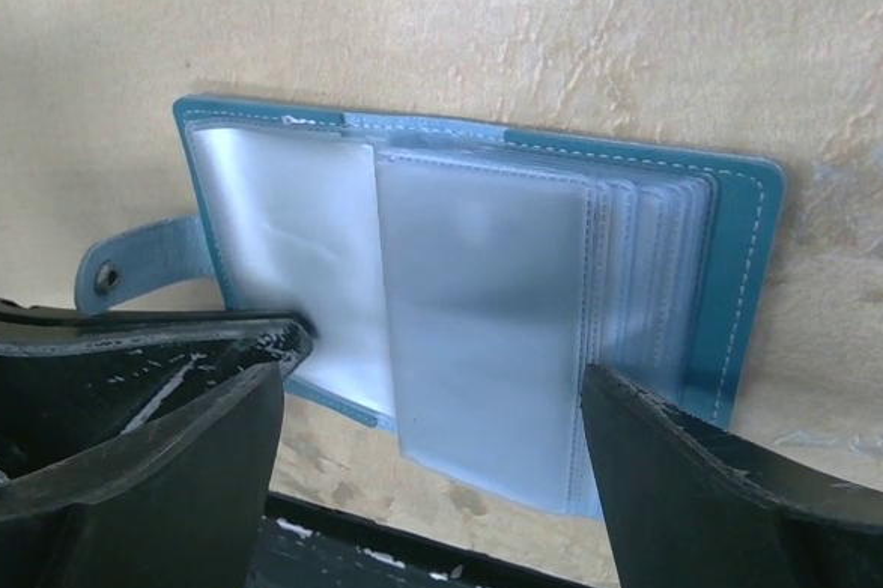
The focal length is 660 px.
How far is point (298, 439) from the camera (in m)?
0.247
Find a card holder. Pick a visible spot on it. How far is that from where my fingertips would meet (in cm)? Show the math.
Where the fingertips would meet: pixel (429, 386), depth ≈ 14.8 cm
Card holder: pixel (489, 254), depth ≈ 15.3 cm
Forward = object depth − fingertip depth = 15.3 − 14.8 = 0.5 cm
Right of the fingertips ≈ 1.4 cm
Down from the fingertips ≈ -3.0 cm
Total distance = √(forward² + right² + down²) = √(0.5² + 1.4² + (-3.0)²) = 3.3 cm
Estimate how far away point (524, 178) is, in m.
0.140
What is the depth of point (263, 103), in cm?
18.1
